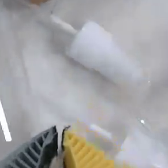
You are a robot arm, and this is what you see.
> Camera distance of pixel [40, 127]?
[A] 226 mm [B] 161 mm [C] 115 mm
B
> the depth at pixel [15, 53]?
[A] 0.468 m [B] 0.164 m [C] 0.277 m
B
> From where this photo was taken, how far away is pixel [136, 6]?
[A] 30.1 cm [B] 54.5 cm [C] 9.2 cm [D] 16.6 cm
D
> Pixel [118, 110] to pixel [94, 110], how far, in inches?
0.6 in
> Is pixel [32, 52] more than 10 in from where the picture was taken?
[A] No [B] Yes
A
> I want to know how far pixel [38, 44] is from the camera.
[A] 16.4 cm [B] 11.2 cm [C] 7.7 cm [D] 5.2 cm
A
